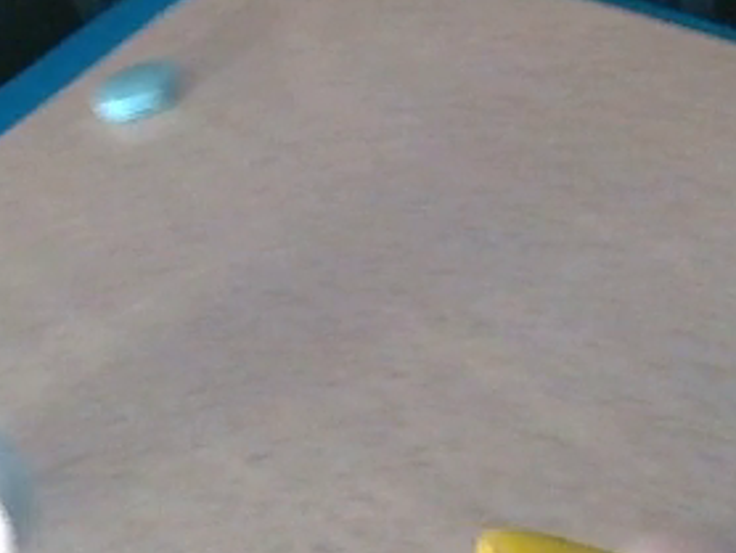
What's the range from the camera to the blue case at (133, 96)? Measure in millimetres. 766 mm
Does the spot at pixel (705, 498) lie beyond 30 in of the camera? No
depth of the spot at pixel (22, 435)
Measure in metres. 0.602 m
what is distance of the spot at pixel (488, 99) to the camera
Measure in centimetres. 71.4 cm
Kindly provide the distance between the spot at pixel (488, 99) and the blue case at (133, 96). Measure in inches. 10.4 in
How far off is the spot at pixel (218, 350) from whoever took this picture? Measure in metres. 0.617 m
